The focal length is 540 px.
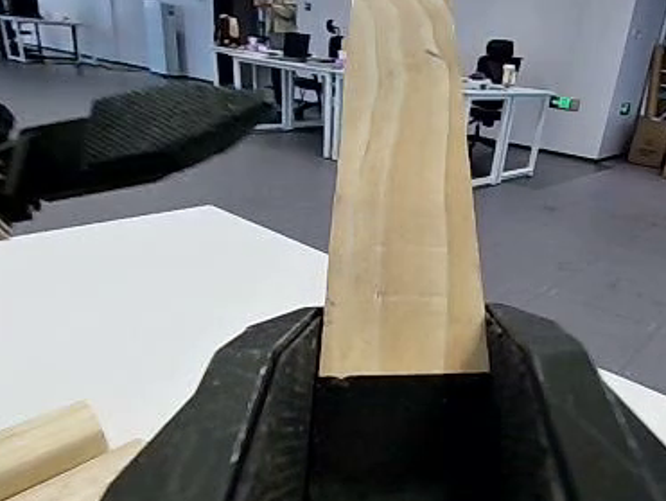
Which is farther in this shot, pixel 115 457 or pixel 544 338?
pixel 115 457

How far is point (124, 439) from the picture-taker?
0.362 meters

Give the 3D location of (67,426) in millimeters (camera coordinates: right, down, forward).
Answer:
(-142, 96, 312)

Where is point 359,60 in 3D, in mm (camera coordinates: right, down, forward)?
(7, -46, 137)

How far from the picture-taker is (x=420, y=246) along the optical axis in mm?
104

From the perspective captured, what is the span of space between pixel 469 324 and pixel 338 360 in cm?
2.4

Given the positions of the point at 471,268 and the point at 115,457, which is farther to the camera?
the point at 115,457

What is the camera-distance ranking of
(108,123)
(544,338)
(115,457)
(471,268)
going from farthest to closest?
(115,457) → (108,123) → (471,268) → (544,338)

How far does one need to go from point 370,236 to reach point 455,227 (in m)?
0.017

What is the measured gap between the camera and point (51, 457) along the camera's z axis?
0.977ft

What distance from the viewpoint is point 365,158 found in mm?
119

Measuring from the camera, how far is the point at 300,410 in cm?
8.0

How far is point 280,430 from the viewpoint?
0.072 metres

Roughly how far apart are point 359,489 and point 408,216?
0.053 m

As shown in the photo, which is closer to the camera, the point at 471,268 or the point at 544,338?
the point at 544,338

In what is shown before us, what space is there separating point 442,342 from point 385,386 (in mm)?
13

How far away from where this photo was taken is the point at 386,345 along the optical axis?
9.1 cm

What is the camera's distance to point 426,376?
0.087 meters

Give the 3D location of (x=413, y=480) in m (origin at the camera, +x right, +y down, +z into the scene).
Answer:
(0.012, 0.035, 0.080)

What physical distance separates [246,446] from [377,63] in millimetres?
101

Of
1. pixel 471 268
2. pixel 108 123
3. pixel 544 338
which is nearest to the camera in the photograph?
pixel 544 338

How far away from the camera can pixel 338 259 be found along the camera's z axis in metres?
0.104

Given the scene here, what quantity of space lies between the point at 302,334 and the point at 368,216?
34mm
